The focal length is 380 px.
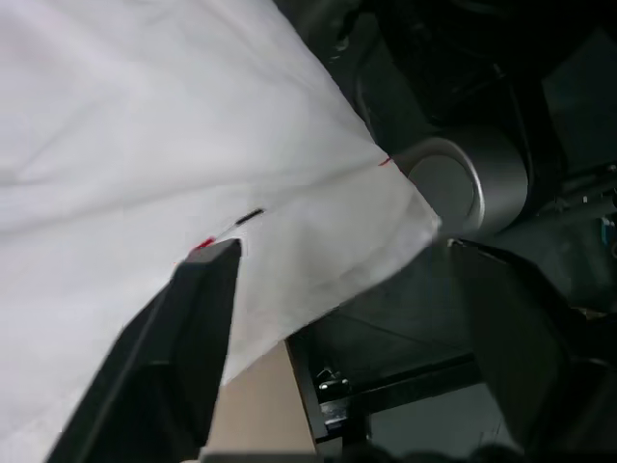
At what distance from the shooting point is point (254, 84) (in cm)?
16.1

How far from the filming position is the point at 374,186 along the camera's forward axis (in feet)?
0.51

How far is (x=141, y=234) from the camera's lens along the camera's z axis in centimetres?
16.1

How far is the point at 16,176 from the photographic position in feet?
0.56

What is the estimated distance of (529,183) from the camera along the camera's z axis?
25.6 centimetres

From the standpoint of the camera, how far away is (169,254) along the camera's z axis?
158 mm

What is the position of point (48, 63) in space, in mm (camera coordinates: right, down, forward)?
(-118, -78, 175)

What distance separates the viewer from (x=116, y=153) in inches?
6.59

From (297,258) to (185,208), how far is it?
52 mm

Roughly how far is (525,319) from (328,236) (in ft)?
0.29

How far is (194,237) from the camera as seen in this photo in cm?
15.8

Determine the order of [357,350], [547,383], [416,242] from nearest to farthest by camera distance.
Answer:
[547,383]
[416,242]
[357,350]

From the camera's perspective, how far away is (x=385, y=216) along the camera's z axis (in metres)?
0.15

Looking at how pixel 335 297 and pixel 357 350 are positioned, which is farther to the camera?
pixel 357 350

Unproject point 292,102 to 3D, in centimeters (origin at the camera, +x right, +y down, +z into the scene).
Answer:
(-0.4, -5.4, 16.0)

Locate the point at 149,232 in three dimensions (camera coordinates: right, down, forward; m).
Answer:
(-0.065, 0.001, 0.160)

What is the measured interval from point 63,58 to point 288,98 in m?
0.11

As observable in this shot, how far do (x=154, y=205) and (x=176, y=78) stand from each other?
0.188 ft

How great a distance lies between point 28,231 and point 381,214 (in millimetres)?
154

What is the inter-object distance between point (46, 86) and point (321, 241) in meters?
0.15

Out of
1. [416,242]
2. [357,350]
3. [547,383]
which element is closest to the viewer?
[547,383]

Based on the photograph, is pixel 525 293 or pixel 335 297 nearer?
pixel 525 293

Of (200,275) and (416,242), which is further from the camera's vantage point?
(416,242)
